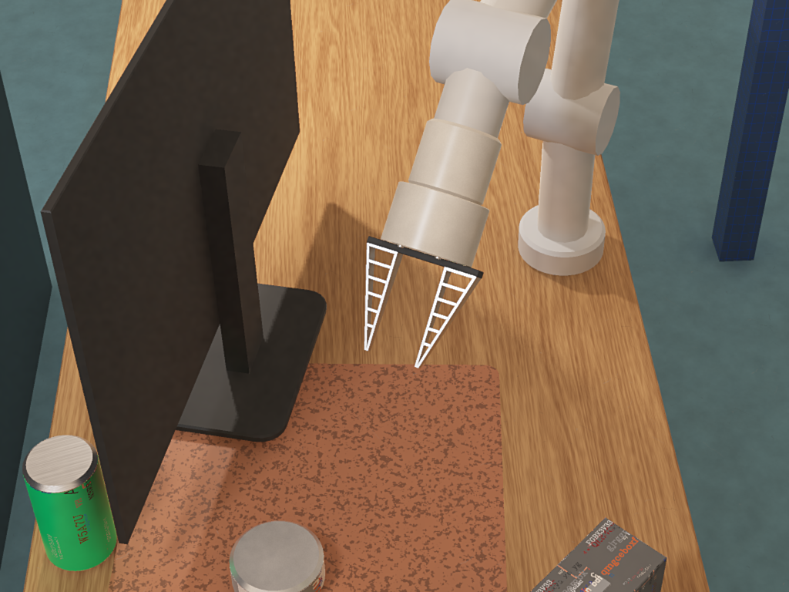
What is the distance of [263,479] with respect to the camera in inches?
55.70

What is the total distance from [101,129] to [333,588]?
0.48 meters

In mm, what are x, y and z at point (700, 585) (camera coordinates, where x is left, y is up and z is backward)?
(-277, -262, -1317)

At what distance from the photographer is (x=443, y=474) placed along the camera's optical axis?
141.6cm

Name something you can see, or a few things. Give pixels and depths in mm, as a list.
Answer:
- monitor (182, 243): 1316 mm

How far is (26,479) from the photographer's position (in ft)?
4.16

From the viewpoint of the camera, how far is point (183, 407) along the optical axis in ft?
4.54

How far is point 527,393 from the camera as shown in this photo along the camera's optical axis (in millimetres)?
1494

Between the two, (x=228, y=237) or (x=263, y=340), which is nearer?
(x=228, y=237)

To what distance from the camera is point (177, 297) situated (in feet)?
4.33

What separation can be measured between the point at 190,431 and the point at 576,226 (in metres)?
0.48

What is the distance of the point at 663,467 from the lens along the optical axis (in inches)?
55.86

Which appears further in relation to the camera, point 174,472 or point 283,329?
point 283,329

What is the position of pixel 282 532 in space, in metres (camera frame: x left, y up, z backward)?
(0.102, -0.215, -1.324)

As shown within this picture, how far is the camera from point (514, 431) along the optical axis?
1456 mm

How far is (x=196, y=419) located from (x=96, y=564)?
0.622 feet

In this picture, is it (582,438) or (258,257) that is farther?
(258,257)

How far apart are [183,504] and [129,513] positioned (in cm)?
13.6
